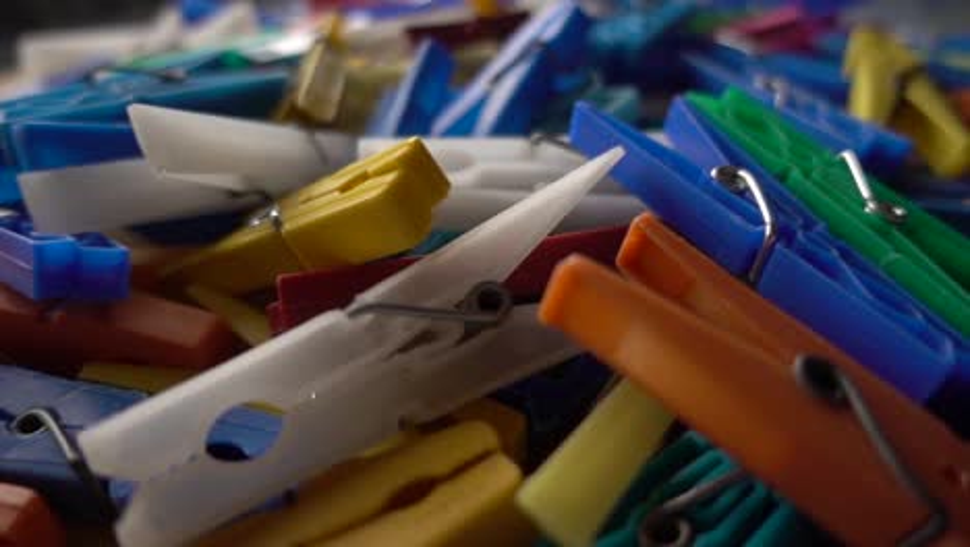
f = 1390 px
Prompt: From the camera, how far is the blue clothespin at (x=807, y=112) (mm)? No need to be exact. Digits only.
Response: 266

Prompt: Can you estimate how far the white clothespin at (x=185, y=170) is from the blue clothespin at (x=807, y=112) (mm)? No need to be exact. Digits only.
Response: 121

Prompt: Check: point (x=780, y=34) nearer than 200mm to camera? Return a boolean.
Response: false

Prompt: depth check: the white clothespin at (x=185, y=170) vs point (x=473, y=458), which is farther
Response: white clothespin at (x=185, y=170)

